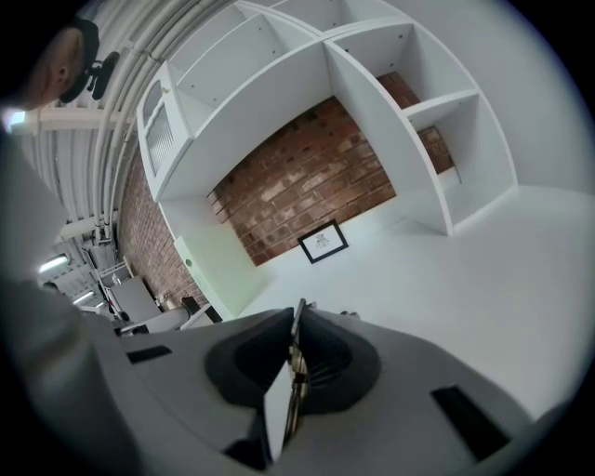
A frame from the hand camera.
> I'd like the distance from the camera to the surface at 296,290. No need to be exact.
0.40 m
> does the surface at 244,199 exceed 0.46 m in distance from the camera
yes
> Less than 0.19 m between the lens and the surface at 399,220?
no
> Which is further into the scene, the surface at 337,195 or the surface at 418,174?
the surface at 337,195
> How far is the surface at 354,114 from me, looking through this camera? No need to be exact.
0.34 m
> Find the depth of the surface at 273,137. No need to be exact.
0.52 m
